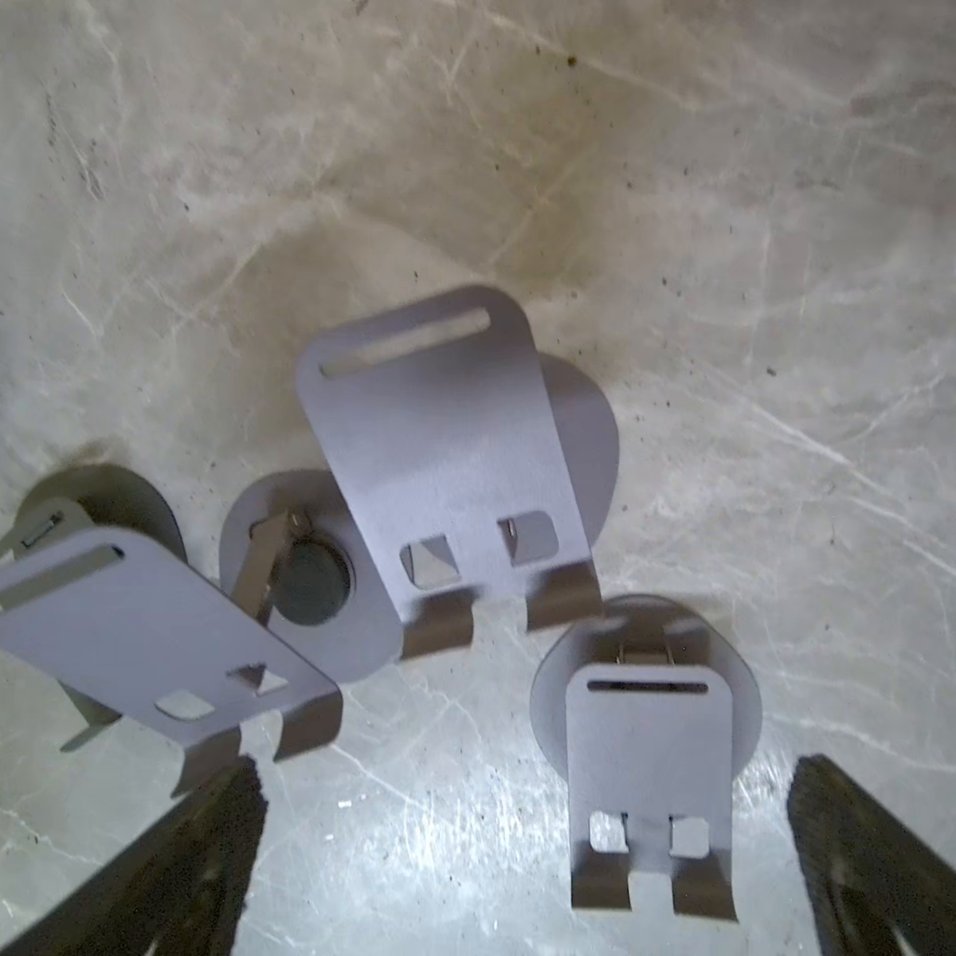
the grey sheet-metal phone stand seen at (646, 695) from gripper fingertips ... 113mm
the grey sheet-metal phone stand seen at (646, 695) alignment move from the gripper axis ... right by 46mm, down by 64mm
